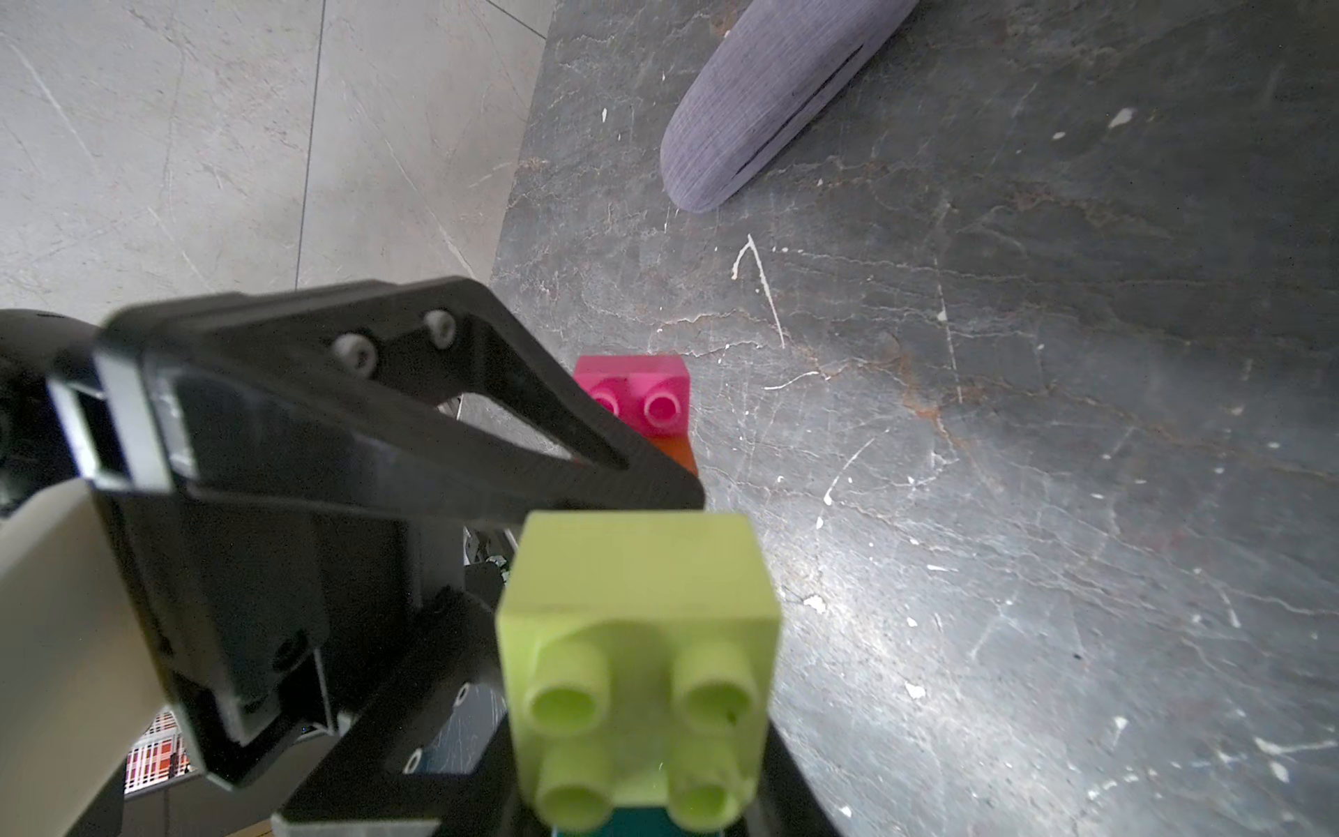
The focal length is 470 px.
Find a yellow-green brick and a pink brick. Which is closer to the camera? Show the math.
Yellow-green brick: at (639, 614), depth: about 5.9 cm
Pink brick: at (657, 405), depth: about 12.4 cm
Depths: 5.9 < 12.4
Closer: yellow-green brick
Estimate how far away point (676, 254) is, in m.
0.325
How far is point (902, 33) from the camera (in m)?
0.217
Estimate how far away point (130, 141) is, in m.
0.417
